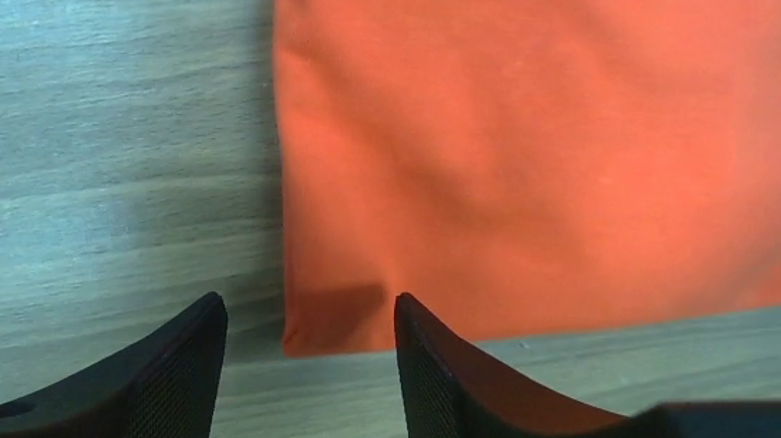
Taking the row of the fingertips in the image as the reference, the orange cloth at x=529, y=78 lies above it.
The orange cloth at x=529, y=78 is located 0.08m from the end effector's fingertips.
